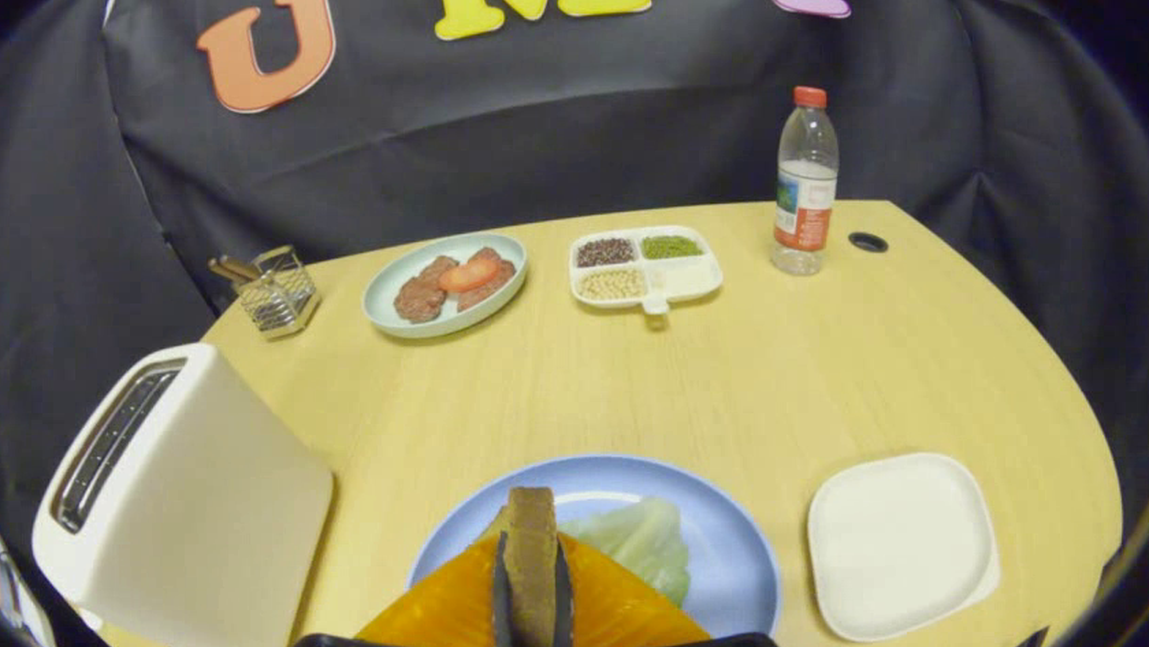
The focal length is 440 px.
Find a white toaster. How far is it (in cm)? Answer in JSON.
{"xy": [190, 491], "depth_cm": 15.9}
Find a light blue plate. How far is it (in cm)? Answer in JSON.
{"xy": [598, 482], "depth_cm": 26.3}
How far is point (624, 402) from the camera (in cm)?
33.9
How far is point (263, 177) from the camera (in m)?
0.658
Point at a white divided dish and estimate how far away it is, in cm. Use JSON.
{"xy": [677, 279], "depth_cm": 43.6}
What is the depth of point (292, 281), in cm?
51.3
